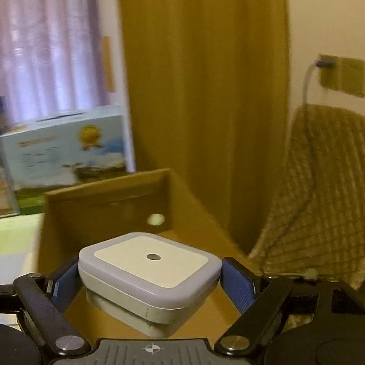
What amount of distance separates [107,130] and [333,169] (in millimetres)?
541

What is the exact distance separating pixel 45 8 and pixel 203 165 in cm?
117.5

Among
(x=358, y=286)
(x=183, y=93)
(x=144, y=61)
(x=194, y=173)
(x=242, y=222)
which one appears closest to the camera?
(x=358, y=286)

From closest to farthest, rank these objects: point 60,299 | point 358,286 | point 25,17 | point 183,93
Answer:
point 60,299, point 358,286, point 183,93, point 25,17

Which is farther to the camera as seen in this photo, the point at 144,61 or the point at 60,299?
the point at 144,61

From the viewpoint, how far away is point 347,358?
1.82 inches

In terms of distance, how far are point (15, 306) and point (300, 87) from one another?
0.881 metres

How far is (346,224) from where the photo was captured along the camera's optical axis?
0.590 meters

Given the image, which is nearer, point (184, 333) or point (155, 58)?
point (184, 333)

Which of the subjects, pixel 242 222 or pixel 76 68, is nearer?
pixel 242 222

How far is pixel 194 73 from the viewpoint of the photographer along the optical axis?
716mm

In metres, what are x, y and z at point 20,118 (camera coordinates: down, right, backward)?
(-0.364, -0.883, -1.338)

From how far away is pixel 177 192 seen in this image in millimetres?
460

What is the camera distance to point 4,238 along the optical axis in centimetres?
51.2

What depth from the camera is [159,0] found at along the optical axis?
1.986 ft

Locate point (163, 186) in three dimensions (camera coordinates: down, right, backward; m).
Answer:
(0.007, -0.033, -0.485)

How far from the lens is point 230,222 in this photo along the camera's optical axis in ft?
3.188

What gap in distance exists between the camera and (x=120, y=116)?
563mm

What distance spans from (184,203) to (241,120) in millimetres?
471

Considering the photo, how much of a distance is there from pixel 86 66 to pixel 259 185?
1037 millimetres

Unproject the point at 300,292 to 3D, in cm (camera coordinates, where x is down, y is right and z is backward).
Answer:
(3.6, 4.0, -8.4)

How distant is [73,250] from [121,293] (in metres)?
0.418

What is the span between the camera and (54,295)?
9.2 cm
